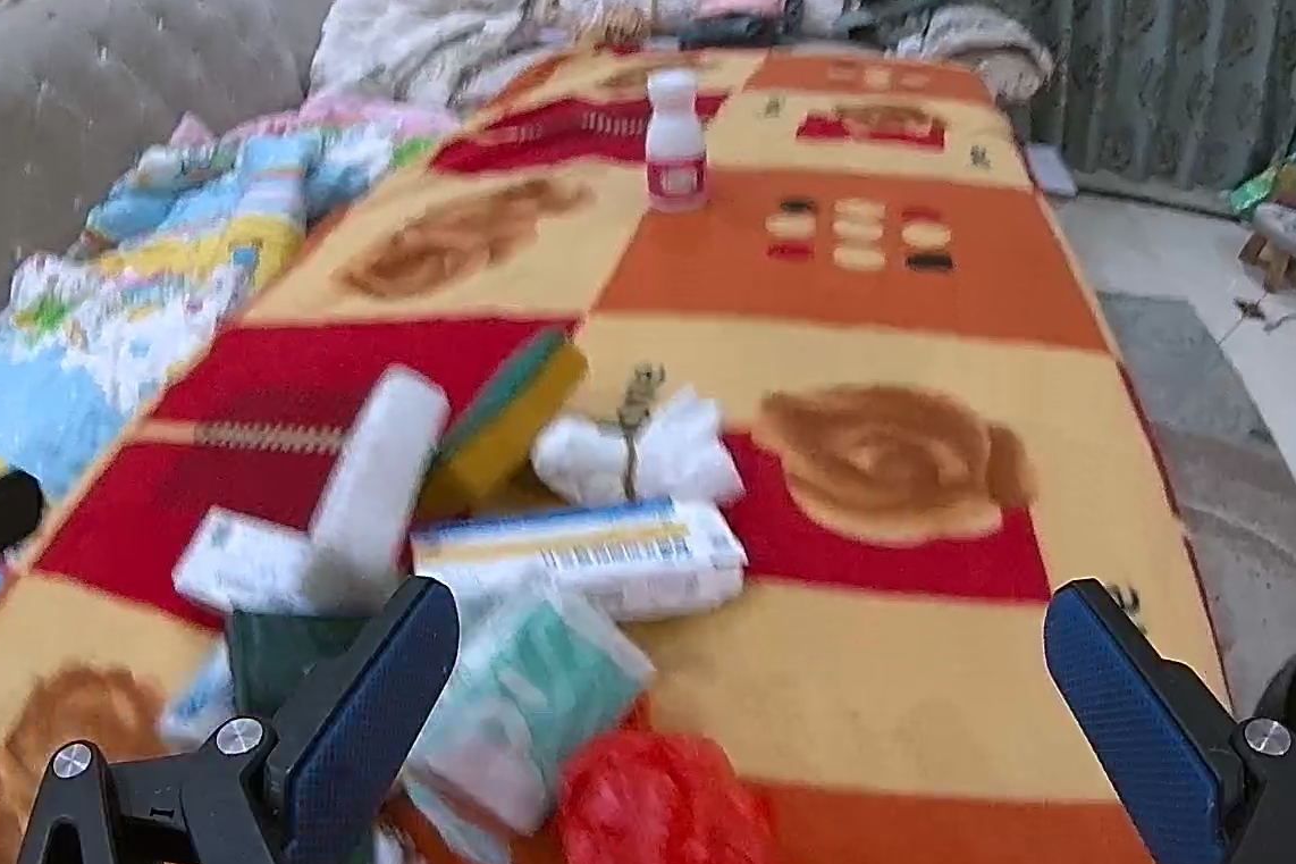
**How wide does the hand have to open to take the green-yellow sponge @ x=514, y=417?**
3 centimeters

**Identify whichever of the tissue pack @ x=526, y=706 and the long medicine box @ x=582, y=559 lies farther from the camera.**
The long medicine box

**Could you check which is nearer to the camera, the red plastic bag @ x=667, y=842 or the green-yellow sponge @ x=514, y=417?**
The red plastic bag

